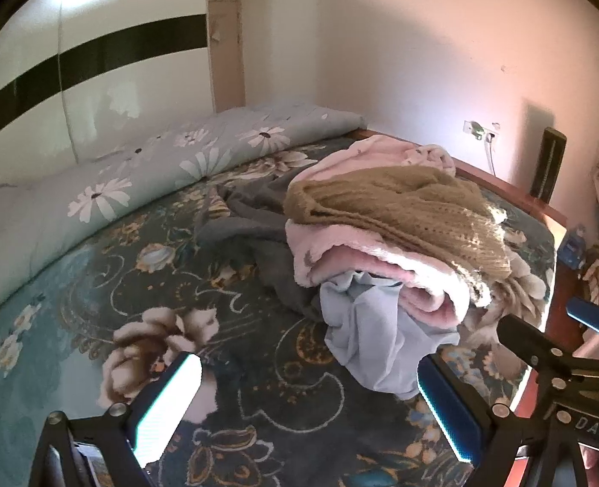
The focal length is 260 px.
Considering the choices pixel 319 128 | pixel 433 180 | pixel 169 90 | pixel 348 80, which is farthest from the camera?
pixel 348 80

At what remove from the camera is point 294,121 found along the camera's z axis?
0.744 m

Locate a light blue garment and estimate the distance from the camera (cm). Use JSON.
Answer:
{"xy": [371, 339], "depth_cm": 18.8}

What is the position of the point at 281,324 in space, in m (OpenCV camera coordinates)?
(-0.019, 0.081, 0.252)

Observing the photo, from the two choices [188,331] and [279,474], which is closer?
[279,474]

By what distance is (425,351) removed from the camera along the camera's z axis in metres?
0.195

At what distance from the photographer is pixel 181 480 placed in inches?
4.95

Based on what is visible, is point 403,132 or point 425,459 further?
point 403,132

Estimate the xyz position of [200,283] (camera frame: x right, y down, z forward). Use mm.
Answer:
(-124, 47, 308)

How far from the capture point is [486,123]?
1.203 metres

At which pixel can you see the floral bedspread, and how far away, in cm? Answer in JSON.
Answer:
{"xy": [174, 300], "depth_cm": 28.6}

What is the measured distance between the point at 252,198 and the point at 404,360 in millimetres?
293

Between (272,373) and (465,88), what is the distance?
1.847 metres

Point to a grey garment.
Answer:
(251, 219)

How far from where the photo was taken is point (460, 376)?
192mm

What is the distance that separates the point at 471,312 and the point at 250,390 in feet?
0.837

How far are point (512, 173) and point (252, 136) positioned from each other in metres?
1.528

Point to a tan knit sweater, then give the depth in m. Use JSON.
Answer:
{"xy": [392, 215], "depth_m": 0.226}

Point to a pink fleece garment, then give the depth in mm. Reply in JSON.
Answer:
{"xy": [372, 267], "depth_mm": 200}

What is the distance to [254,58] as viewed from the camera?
2644 mm

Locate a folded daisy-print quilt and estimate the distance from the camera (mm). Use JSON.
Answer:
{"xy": [123, 181], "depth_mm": 527}

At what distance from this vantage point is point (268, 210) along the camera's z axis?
0.339 meters

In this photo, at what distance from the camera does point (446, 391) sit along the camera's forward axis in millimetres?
71
